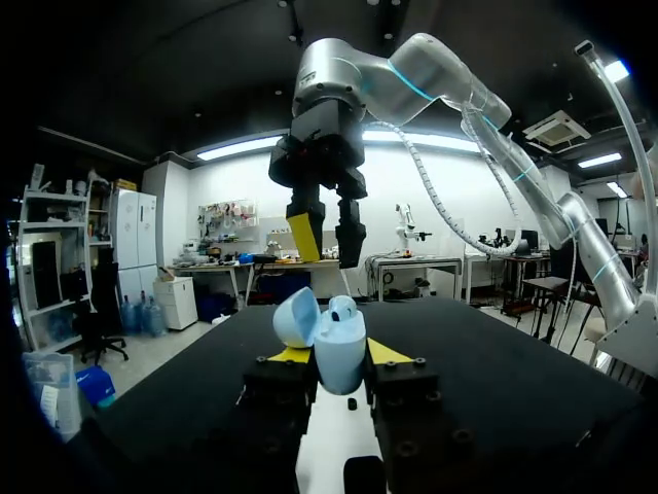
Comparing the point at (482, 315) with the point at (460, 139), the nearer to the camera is the point at (482, 315).
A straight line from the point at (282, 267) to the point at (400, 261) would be one hundred thirty-seven centimetres long.
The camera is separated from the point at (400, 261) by two hundred twenty-two centimetres.
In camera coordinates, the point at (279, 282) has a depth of two hundred seventy centimetres.
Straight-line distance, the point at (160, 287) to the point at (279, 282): one hundred fifty-seven centimetres.
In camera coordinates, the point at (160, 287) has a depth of one hundred eighty-six centimetres.
